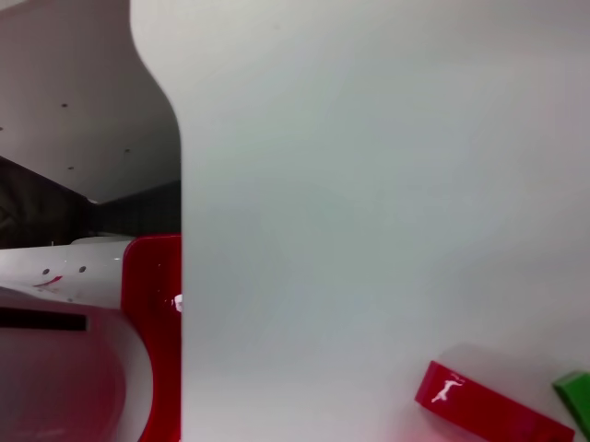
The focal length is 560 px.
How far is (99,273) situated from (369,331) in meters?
0.654

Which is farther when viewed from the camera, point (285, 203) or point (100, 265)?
point (100, 265)

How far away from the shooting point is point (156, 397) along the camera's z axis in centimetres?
66.7

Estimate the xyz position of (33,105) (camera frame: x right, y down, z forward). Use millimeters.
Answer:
(-322, -144, 681)

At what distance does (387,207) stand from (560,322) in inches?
2.80

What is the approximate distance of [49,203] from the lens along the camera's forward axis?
3.312 ft

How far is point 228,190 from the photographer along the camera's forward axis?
0.228m

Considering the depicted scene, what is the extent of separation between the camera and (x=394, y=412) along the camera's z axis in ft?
0.649

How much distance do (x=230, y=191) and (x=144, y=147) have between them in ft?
2.159

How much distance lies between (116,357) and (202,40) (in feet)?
1.650

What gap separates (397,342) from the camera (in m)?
0.202

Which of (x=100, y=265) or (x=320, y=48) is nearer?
(x=320, y=48)

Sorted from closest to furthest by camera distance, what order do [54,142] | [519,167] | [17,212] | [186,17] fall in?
[519,167], [186,17], [54,142], [17,212]

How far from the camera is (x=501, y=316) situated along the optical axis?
0.197 meters

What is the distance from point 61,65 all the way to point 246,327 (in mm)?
511

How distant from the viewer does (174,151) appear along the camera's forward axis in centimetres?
87.6

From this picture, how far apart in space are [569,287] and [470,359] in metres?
0.042

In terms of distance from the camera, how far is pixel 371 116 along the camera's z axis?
222mm

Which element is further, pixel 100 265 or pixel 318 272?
pixel 100 265

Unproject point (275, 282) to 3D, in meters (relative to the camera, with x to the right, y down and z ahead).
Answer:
(-0.010, 0.022, 0.216)

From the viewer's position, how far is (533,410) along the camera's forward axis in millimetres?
189

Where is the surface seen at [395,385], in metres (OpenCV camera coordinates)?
(0.034, 0.057, 0.199)

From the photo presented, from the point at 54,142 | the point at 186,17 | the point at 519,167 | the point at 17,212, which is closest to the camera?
the point at 519,167
